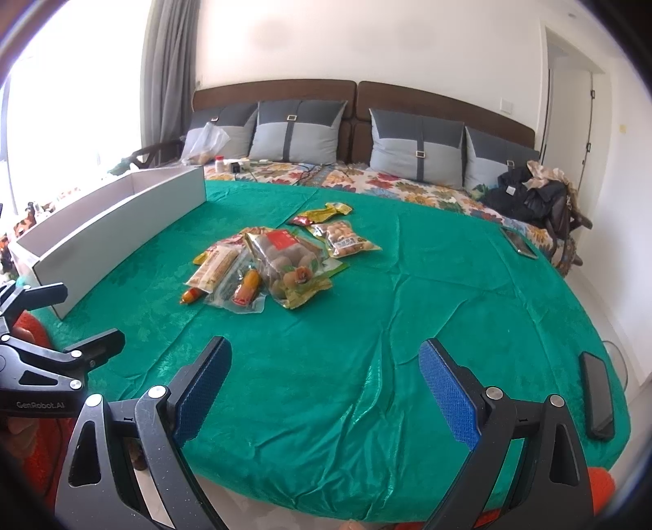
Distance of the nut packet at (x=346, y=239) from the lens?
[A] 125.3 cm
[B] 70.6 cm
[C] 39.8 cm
[C] 39.8 cm
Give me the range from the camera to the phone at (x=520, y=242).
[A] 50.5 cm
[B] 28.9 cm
[A] 50.5 cm
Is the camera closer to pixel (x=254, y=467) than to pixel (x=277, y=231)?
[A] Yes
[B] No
[A] Yes
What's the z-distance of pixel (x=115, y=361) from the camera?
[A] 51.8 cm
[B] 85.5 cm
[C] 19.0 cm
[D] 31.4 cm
[C] 19.0 cm
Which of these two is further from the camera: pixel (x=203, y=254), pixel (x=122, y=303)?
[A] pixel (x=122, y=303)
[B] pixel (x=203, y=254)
[B] pixel (x=203, y=254)
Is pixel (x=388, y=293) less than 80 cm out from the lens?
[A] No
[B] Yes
[B] Yes
